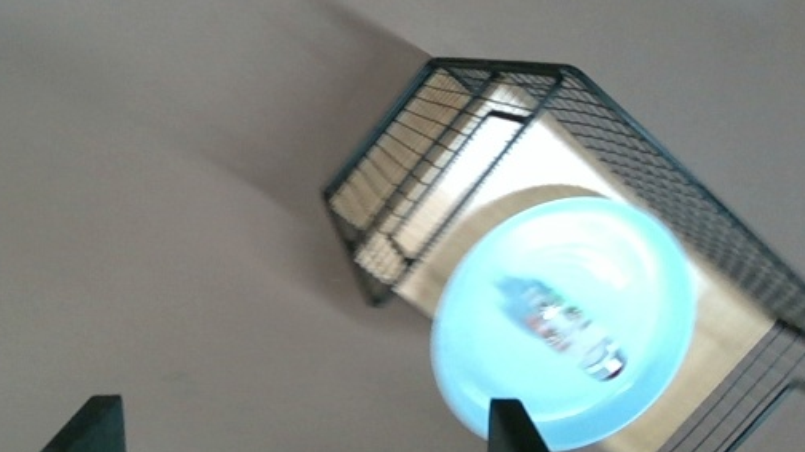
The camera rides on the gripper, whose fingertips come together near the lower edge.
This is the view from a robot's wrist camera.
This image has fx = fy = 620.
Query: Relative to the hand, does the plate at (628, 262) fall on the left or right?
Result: Right
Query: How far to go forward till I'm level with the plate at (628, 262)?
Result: 0.265 m
